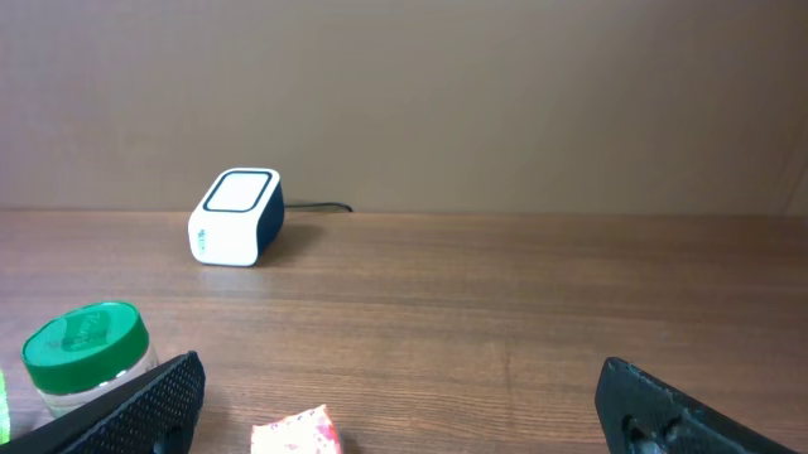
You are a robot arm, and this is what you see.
1. On the image's horizontal axis, does the red-and-white packet fall left or right of the jar?
A: right
B: left
A
2. If someone slid the red-and-white packet over to the jar, would it travel up or down in the frame?
A: down
B: up
B
